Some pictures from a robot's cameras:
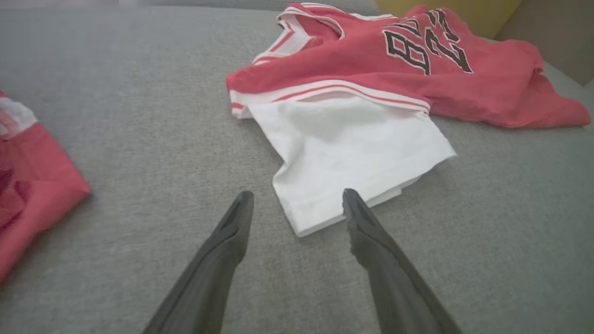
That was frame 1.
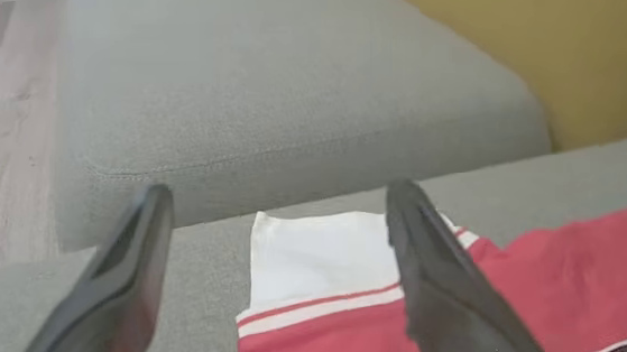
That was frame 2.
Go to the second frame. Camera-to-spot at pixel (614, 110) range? It's about 0.65 m away.
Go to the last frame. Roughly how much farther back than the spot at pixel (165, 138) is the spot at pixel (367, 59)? Close to 0.12 m.
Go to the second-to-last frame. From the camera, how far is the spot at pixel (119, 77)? Estimated at 0.17 m.
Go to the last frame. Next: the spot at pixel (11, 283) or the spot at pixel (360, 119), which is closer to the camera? I'd say the spot at pixel (11, 283).
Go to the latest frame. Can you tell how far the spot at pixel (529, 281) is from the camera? 0.32 m from the camera.
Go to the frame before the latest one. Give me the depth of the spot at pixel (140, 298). The spot at pixel (140, 298) sits about 0.10 m away.
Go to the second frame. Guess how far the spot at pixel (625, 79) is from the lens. About 0.62 m from the camera.
